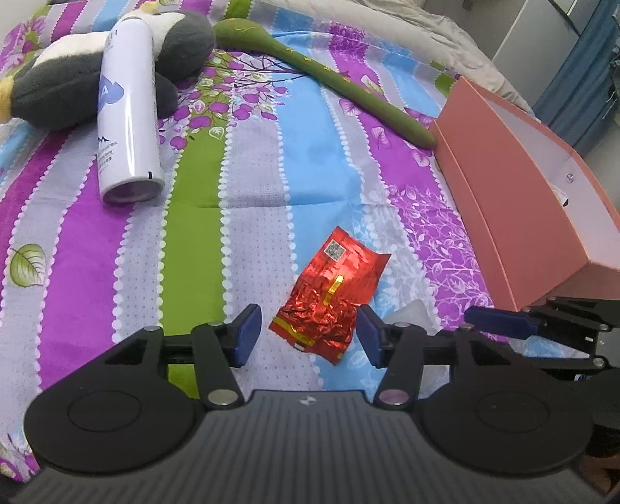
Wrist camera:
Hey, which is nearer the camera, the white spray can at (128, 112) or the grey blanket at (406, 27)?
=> the white spray can
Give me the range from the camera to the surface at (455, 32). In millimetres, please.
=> approx. 864 millimetres
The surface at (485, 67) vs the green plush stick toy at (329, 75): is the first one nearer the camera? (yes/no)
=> no
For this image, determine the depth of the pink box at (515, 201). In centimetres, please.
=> approx. 22.8 centimetres
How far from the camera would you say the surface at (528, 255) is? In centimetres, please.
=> approx. 20.7 centimetres
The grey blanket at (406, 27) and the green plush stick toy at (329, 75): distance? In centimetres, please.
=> approx. 37.5 centimetres
